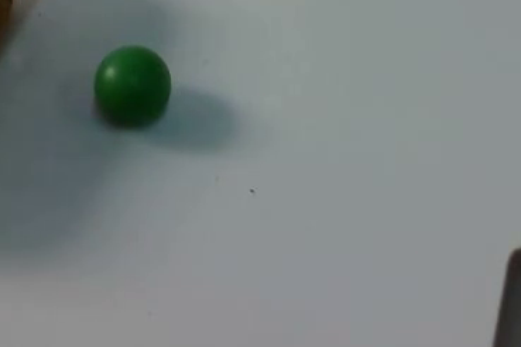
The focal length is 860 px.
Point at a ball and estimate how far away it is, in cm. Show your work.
Pixel: (134, 85)
Endpoints: (132, 45), (132, 129)
Size in pixels = 129 - 45 = 84 px
Real size: about 4.7 cm
Depth = focal length * real size / size in pixels = 860 * 4.7 / 84 = 48.1 cm
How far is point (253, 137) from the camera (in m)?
0.490
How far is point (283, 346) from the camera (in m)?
0.407
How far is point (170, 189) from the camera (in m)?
0.467
